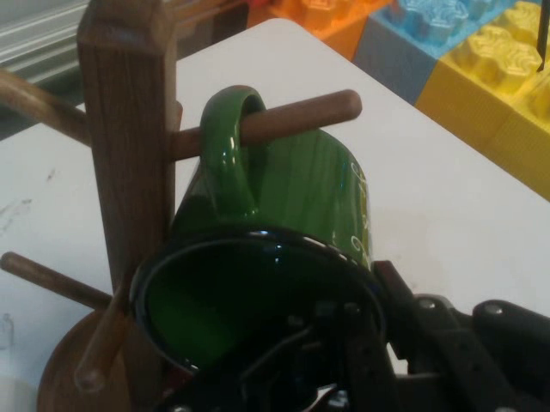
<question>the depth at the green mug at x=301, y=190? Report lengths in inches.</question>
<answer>Roughly 6.5 inches.</answer>
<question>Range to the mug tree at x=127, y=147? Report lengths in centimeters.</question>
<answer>Roughly 16.4 centimeters.</answer>
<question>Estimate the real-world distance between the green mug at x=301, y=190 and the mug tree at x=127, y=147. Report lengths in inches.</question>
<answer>Roughly 2.2 inches.</answer>
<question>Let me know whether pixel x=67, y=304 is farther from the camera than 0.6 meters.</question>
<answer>No.</answer>
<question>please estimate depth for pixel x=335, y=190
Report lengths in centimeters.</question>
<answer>Roughly 17.6 centimeters.</answer>
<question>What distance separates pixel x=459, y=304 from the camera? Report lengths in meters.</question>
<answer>Roughly 0.485 meters.</answer>
